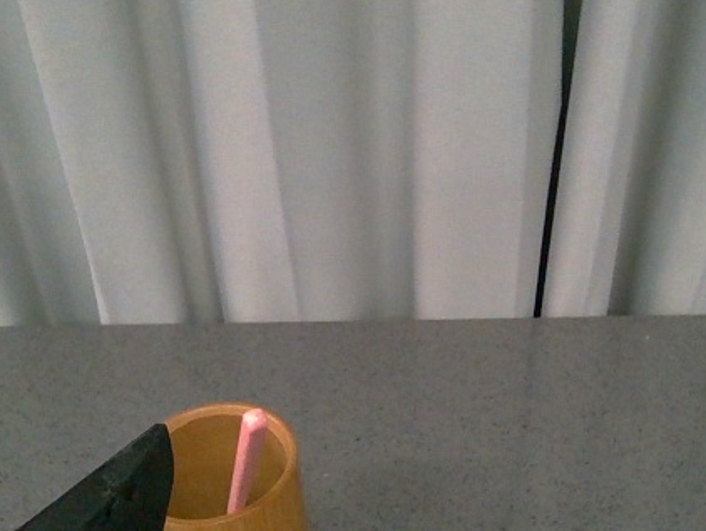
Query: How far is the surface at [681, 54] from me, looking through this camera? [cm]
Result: 57.4cm
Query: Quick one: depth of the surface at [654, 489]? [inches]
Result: 17.8in
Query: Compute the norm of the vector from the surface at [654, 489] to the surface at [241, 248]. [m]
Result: 0.408m
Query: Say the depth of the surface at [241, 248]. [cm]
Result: 64.0cm
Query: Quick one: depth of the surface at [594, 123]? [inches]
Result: 22.6in
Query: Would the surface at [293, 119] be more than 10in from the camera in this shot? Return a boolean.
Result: true
